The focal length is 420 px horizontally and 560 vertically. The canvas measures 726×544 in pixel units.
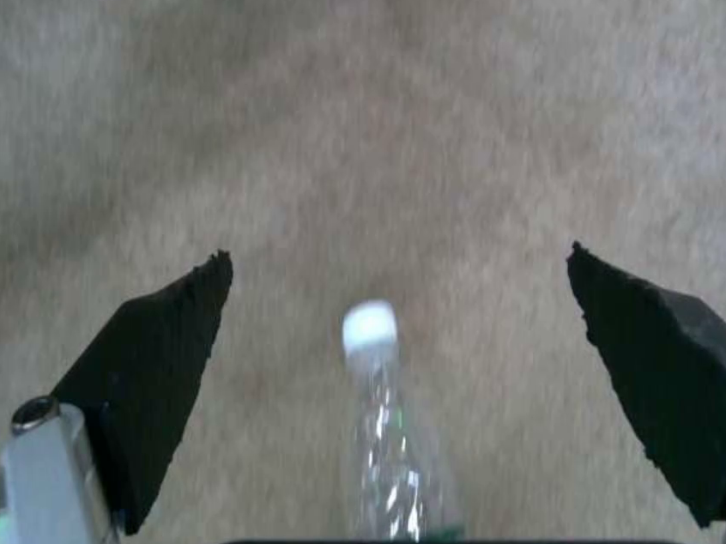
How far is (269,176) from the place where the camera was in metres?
0.313

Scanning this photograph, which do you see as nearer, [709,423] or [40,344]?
[709,423]

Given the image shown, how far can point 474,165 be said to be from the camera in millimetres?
298

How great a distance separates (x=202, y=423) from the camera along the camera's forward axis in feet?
0.865

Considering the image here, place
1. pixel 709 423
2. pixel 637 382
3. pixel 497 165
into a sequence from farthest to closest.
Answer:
pixel 497 165 > pixel 637 382 > pixel 709 423

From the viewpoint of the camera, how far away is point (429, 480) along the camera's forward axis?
240mm

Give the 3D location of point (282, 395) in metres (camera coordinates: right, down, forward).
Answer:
(-0.050, 0.059, 0.264)

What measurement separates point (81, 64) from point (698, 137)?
491 millimetres

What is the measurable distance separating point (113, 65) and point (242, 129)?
0.449ft

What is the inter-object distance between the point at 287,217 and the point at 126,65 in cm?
19.4

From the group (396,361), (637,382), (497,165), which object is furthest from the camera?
(497,165)

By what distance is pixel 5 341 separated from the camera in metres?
0.291

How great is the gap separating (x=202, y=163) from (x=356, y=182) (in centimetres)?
12.1

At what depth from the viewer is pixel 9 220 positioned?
323mm

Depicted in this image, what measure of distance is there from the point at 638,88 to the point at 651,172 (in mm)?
54

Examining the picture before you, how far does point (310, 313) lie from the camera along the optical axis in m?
0.278

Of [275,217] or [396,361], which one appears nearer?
[396,361]

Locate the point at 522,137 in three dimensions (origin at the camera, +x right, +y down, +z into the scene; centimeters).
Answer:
(11.6, -7.3, 30.0)

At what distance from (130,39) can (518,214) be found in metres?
0.349

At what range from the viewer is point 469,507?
233 mm

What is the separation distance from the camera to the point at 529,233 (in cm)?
27.7

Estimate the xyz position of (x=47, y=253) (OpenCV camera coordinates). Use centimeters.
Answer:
(-23.3, -1.0, 31.0)

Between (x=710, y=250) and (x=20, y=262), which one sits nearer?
(x=710, y=250)
